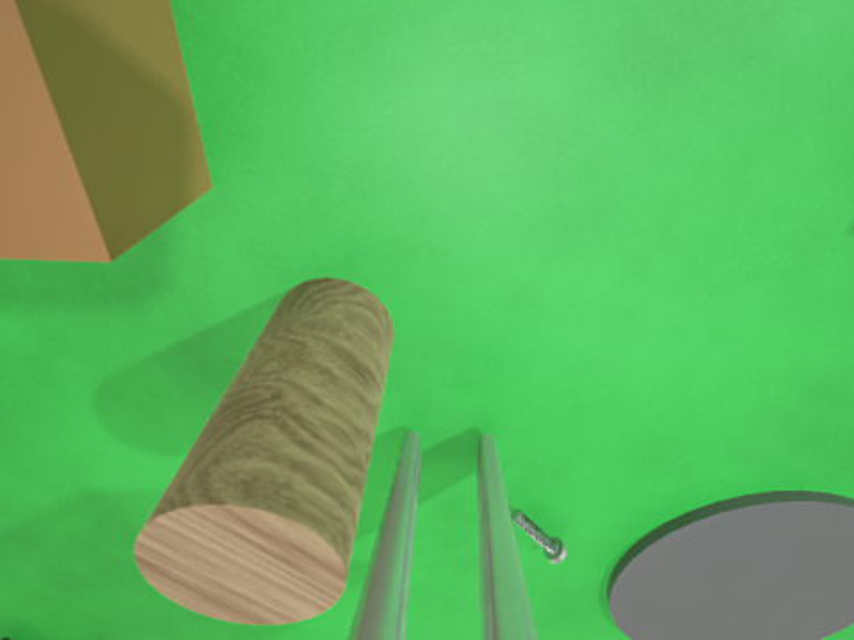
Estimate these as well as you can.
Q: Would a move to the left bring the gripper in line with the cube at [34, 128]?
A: Yes.
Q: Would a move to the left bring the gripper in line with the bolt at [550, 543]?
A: No.
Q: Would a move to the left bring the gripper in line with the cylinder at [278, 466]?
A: Yes.
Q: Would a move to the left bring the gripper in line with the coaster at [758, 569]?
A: No.
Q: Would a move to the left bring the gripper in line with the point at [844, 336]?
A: No.
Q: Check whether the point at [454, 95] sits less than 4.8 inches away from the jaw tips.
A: Yes.
